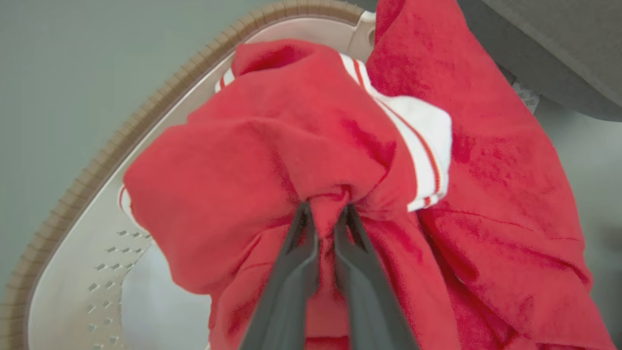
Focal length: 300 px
The seat near (568, 26) lies at roughly 9.1 in from the camera.
distance from the spot at (387, 51) to the laundry basket near (114, 153) is roughly 6.5 in
The camera is separated from the spot at (9, 103) by 12.6 in.
The distance of the spot at (154, 266) from the seat near (568, 26) is about 15.2 in.
